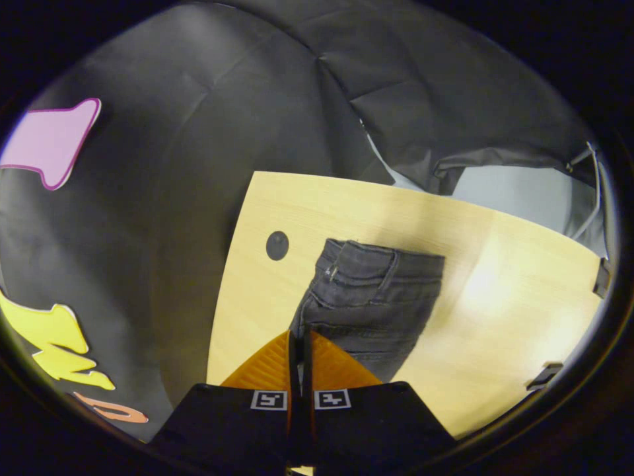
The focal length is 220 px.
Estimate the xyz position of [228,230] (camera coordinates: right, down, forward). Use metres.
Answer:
(-0.197, -0.020, 0.443)

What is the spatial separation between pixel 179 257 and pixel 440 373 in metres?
0.488

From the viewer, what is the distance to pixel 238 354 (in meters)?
0.400

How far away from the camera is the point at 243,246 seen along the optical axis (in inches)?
16.94

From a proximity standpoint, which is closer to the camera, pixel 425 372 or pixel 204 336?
pixel 425 372

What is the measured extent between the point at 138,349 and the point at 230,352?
0.755ft

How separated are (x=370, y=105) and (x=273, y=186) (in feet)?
1.518

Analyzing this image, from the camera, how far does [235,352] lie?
0.406 metres

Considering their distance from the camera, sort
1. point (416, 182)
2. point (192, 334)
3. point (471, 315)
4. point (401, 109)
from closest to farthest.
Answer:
point (471, 315) → point (192, 334) → point (401, 109) → point (416, 182)

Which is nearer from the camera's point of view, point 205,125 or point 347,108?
point 205,125

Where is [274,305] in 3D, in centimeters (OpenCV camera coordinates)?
(-7.5, 13.7, 35.9)

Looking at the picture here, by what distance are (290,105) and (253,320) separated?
21.83 inches

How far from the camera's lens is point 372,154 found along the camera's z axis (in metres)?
0.798

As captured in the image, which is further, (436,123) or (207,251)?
(436,123)

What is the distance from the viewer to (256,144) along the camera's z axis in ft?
1.356

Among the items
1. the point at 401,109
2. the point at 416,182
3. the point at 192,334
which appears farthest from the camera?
the point at 416,182

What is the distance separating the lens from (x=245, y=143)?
393 mm

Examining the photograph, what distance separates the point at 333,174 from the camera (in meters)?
0.617

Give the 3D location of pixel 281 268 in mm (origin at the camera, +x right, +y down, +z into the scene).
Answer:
(-61, 59, 362)

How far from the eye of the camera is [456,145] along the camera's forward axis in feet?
2.229

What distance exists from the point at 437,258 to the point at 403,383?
19.4 cm

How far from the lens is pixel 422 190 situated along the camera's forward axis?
0.931 m

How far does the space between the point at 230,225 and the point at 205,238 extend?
6.9cm
